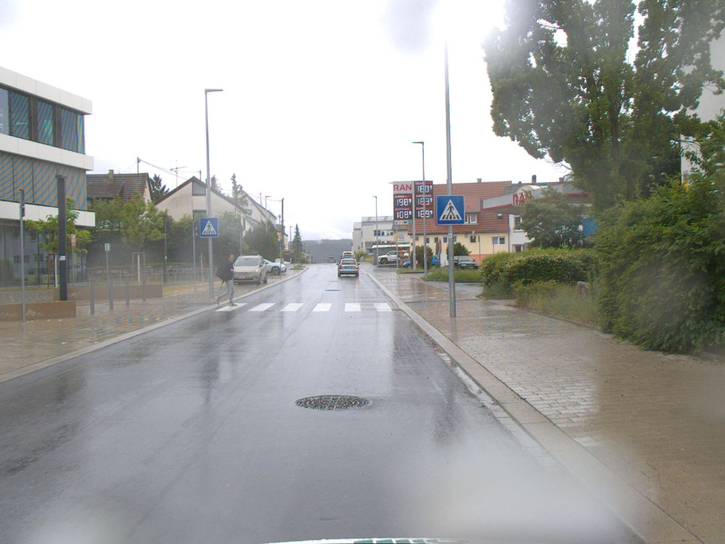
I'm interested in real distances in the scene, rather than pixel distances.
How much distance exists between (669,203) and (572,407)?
5.12m

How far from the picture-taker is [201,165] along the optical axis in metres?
29.1

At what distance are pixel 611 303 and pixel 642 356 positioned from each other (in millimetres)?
3283

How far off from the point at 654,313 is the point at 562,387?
366 centimetres

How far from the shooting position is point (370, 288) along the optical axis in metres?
19.6

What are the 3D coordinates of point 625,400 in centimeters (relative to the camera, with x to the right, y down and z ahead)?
(274, 128, 758)

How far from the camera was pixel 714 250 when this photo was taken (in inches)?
392

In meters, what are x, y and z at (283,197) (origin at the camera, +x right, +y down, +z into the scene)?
(-3.22, -2.89, 29.72)

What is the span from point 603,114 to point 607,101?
351 millimetres

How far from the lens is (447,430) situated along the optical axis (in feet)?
64.0

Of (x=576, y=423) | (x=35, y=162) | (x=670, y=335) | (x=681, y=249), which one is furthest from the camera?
(x=35, y=162)

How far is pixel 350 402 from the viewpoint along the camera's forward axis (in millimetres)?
7913

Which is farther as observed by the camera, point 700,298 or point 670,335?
point 670,335

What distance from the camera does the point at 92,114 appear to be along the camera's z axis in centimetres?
5810

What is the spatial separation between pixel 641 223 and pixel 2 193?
152ft

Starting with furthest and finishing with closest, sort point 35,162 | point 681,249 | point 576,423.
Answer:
point 35,162
point 681,249
point 576,423

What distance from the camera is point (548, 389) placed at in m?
8.52

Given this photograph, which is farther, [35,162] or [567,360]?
[35,162]

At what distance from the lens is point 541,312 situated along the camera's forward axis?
18886 mm

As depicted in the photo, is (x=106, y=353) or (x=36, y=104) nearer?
(x=106, y=353)

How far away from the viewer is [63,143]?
55.0m

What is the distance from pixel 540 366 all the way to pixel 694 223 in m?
2.95

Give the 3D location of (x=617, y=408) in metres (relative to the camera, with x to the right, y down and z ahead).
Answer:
(2.58, 1.32, 7.37)
